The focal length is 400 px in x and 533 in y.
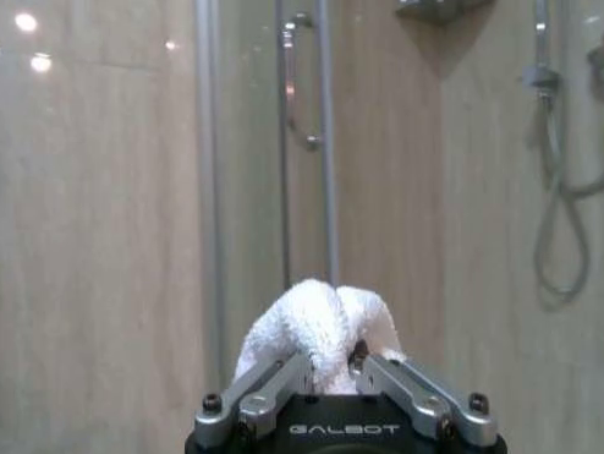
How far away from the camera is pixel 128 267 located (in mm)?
900

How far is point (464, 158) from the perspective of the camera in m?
1.314

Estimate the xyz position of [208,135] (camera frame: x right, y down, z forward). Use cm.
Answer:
(-22.2, -16.5, 95.4)

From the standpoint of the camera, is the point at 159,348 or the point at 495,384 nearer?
the point at 159,348

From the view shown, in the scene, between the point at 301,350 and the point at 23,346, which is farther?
the point at 23,346

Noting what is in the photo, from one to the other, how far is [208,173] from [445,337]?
92.6cm

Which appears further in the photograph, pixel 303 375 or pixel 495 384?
pixel 495 384

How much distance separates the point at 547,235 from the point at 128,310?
1099 millimetres

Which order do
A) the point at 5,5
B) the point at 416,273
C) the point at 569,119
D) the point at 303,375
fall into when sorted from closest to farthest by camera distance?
the point at 303,375
the point at 5,5
the point at 569,119
the point at 416,273

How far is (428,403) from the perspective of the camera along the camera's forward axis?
13.8cm

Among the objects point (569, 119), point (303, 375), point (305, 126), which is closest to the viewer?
point (303, 375)

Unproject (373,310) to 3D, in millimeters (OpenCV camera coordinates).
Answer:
(36, 31, 197)

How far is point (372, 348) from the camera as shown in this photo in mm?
194

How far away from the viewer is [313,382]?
171 mm

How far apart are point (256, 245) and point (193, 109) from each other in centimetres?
29.2

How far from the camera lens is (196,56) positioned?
0.961 metres

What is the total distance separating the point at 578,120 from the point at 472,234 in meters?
0.390

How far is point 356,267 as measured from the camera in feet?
3.996

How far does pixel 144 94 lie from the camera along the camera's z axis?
91.5cm

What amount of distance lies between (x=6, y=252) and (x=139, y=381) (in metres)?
0.331

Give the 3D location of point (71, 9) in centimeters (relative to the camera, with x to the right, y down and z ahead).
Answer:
(-48.8, -34.7, 84.7)

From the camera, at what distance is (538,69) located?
1.032 m

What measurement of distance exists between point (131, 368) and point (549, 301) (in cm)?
109.3
